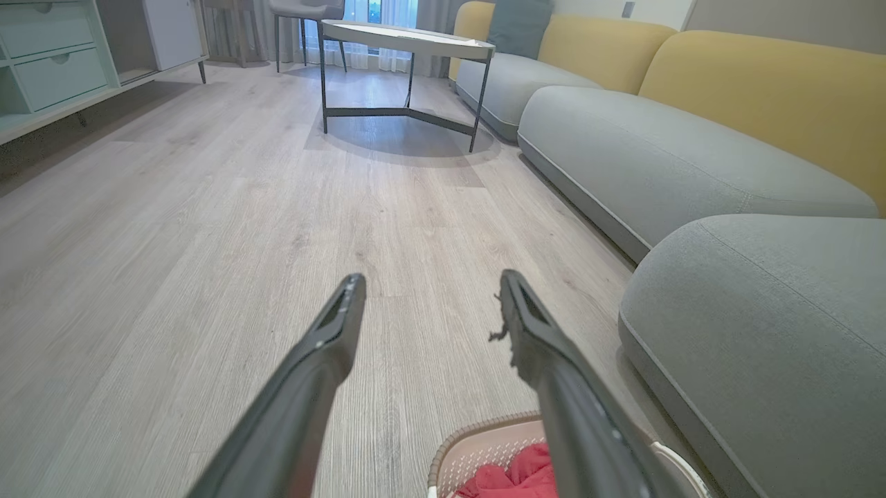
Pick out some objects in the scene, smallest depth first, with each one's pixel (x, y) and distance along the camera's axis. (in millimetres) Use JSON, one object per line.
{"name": "beige laundry basket", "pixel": [497, 440], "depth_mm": 426}
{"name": "gray yellow sofa", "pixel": [743, 178], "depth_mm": 728}
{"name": "round coffee table", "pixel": [413, 41], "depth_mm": 1423}
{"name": "white cabinet", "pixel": [172, 25], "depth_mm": 1646}
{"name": "dark gray cushion", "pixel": [517, 27], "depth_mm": 2596}

